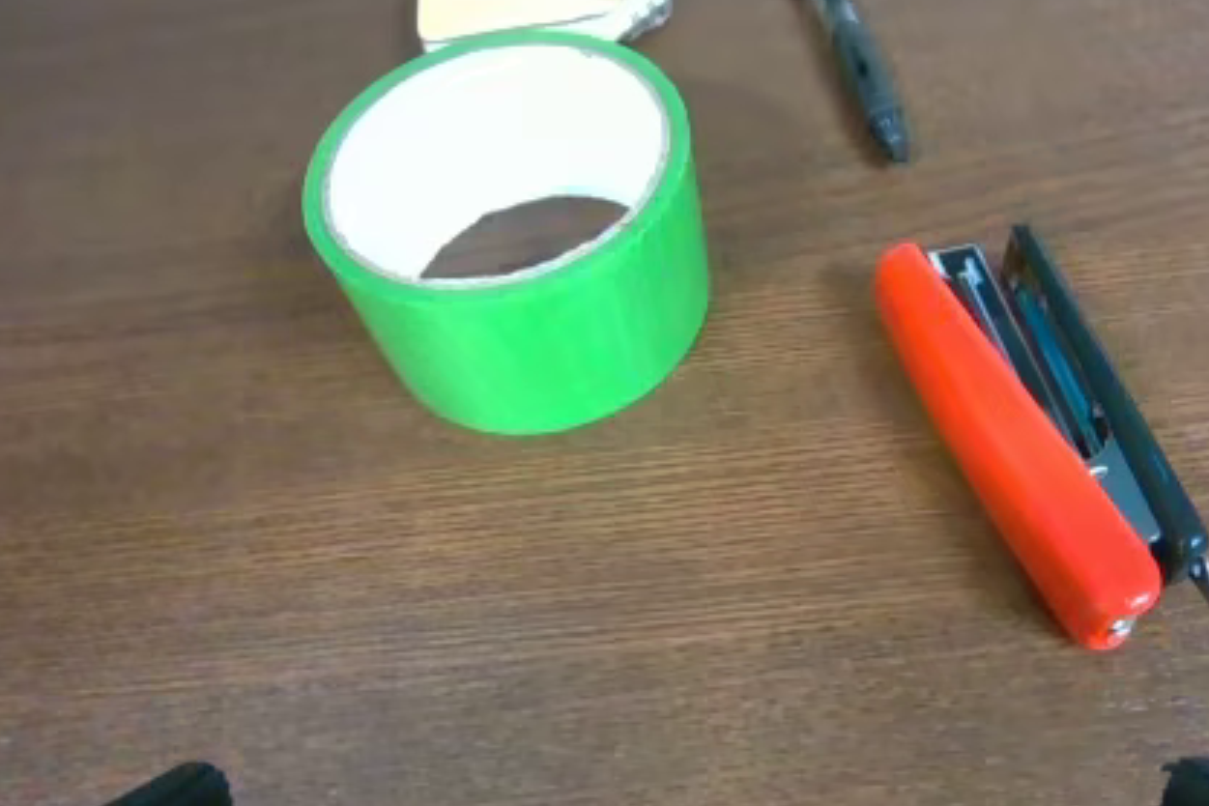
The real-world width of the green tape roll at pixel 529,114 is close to 80 millimeters.
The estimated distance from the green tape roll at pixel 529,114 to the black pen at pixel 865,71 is 103 millimeters.
